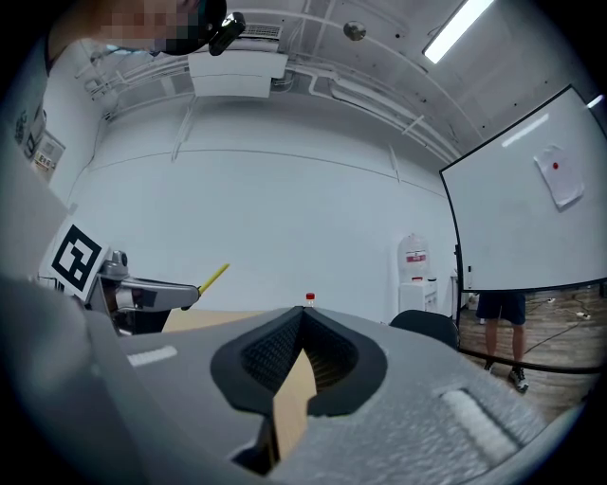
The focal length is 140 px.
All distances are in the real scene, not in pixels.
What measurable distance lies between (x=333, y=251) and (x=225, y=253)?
82.7cm

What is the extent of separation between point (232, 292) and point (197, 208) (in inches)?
27.10

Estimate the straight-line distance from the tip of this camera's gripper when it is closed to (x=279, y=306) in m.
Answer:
0.983

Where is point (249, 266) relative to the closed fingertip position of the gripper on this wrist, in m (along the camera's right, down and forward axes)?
(-0.379, 0.141, 0.870)

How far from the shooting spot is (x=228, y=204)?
1.013 m

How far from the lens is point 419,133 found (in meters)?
1.323

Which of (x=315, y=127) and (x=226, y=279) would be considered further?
(x=315, y=127)

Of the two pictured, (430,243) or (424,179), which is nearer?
(430,243)

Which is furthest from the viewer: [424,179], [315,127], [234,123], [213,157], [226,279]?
[424,179]

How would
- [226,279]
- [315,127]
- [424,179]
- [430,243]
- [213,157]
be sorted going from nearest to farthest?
[226,279], [213,157], [315,127], [430,243], [424,179]

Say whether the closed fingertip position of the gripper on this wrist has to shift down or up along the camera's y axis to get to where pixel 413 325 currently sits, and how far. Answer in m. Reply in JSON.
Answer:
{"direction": "down", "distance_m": 0.404}

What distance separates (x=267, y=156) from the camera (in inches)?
45.89

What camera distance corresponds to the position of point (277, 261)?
1029 millimetres

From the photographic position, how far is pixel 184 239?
2.914ft

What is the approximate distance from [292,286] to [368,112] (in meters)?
1.941

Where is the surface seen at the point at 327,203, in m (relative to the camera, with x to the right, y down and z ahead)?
(0.206, -0.317, 1.218)

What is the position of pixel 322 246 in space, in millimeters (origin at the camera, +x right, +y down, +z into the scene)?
(151, 59, 1135)

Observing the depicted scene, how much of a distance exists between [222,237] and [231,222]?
0.433 ft

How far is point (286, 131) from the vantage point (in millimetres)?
1275

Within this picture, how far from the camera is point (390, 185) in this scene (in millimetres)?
1477

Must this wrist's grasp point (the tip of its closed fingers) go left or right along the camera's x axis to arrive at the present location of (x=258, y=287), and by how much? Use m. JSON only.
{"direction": "left", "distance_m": 0.316}

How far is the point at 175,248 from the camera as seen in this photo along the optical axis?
2.821ft

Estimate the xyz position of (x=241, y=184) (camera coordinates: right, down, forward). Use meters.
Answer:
(-0.506, -0.447, 1.064)

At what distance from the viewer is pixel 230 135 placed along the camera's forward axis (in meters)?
1.120

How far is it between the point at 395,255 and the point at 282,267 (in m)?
1.118

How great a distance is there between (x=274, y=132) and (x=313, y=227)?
106.5cm

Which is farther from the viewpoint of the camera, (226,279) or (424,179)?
(424,179)
